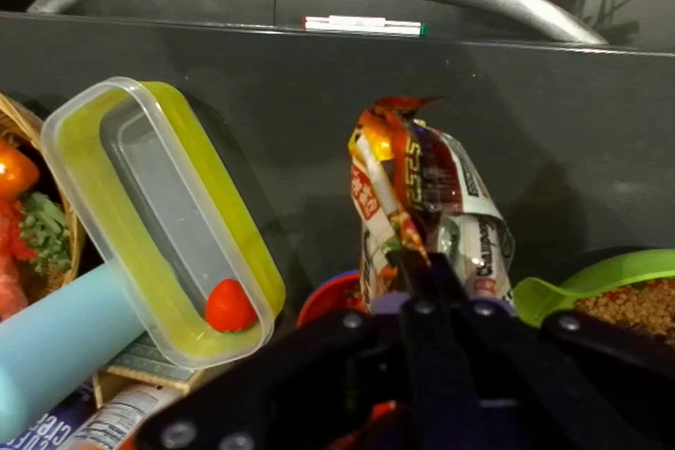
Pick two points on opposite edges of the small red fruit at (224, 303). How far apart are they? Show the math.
Real size: about 4.3 cm
Opposite edges: (216, 286), (238, 331)
Size in the image = sqrt((238 - 216)^2 + (331 - 286)^2) = 50 px
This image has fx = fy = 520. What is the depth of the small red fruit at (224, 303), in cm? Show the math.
Distance = focal length * real size / size in the image = 520 * 4.3 / 50 = 44.7 cm
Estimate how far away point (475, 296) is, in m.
0.162
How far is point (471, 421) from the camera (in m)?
0.082
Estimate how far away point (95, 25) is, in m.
0.433
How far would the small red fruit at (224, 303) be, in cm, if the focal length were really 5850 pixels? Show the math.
Distance = focal length * real size / size in the image = 5850 * 4.3 / 50 = 503.1 cm
